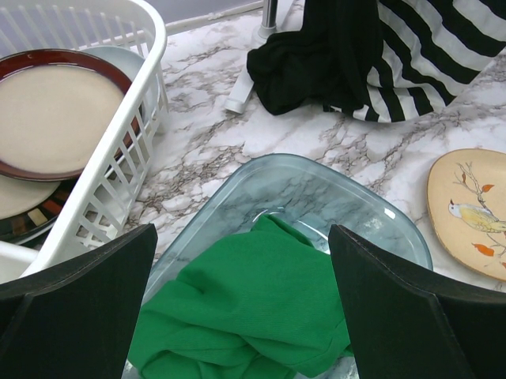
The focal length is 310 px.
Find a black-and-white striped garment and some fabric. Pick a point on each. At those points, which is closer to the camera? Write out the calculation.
Black-and-white striped garment: at (439, 43), depth ≈ 38.2 cm
Fabric: at (382, 61), depth ≈ 47.8 cm
Comparison: 38.2 < 47.8
Closer to the camera: black-and-white striped garment
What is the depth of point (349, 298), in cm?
12.1
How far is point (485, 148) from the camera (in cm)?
49.3
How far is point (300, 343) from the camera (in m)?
0.27
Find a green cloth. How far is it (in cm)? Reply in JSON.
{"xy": [251, 311], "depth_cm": 26.9}
